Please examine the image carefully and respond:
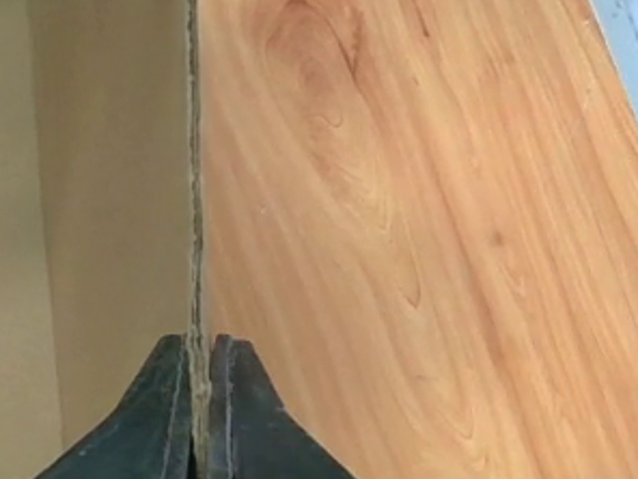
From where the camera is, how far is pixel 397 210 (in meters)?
0.430

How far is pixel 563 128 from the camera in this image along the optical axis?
0.469 metres

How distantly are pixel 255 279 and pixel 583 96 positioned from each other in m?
0.195

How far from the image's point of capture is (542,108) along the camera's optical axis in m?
0.467

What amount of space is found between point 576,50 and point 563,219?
8.7cm

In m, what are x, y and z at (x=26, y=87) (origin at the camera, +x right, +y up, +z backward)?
(-0.113, 0.059, -0.346)

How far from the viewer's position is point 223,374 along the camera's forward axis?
12.3cm

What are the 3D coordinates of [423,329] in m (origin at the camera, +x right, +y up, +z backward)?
(0.045, -0.040, -0.423)

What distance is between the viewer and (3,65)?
13.51 inches

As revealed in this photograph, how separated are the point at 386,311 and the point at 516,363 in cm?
6.6

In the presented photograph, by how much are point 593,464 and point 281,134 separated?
207 mm

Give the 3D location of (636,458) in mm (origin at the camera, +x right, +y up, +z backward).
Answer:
(145, -101, -448)

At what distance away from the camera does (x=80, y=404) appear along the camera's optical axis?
0.334 m

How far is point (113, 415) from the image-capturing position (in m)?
0.107

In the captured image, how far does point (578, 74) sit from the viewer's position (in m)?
0.478

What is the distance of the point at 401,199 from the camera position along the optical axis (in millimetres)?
432
